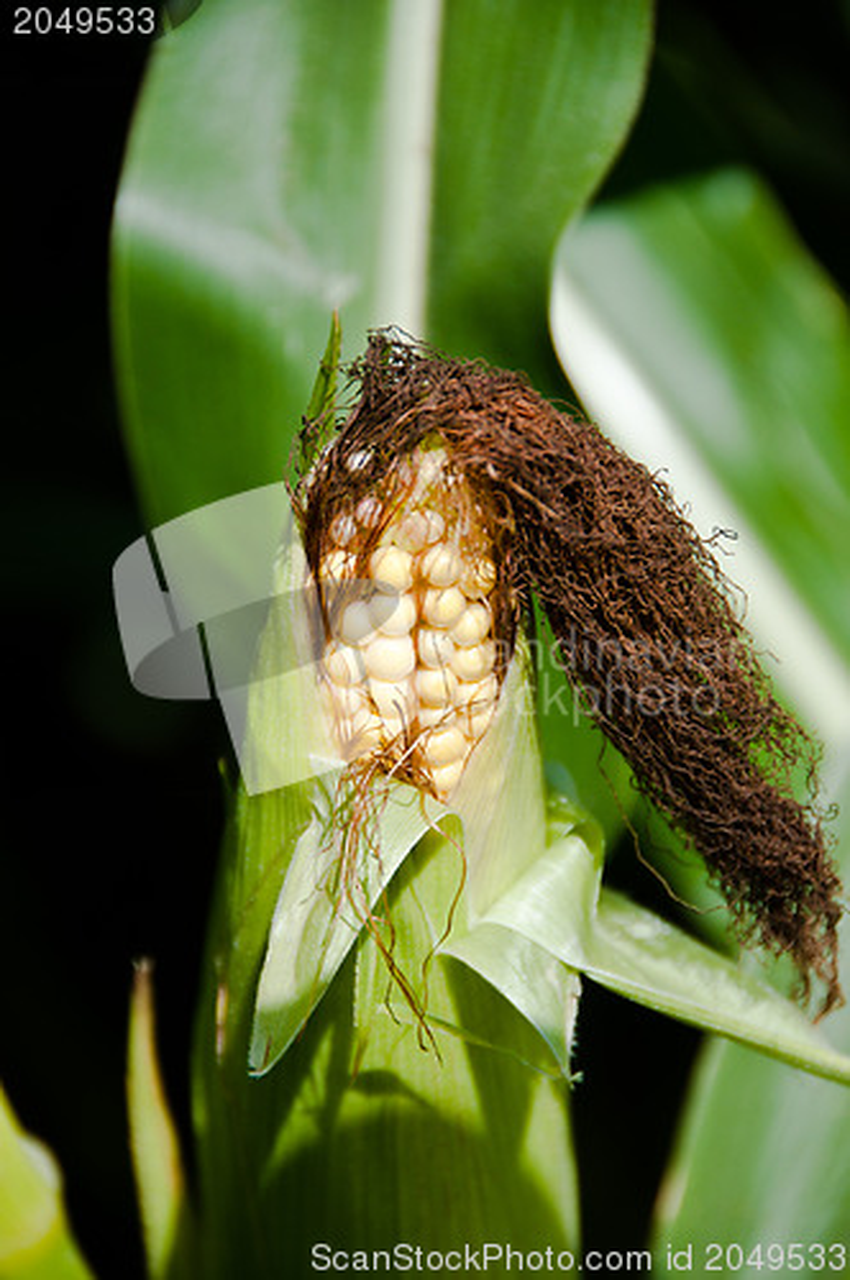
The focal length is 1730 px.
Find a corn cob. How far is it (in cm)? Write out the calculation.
Location: (410, 625)
Endpoints: (410, 776), (413, 451)
Size in the image = sqrt((413 - 410)^2 + (776 - 451)^2) = 325 px
Physical size: about 6.5 cm
Depth = focal length * physical size / size in the image = 1730 * 6.5 / 325 = 34.6 cm
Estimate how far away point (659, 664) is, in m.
0.374
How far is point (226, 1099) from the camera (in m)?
0.375
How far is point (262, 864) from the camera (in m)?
0.356
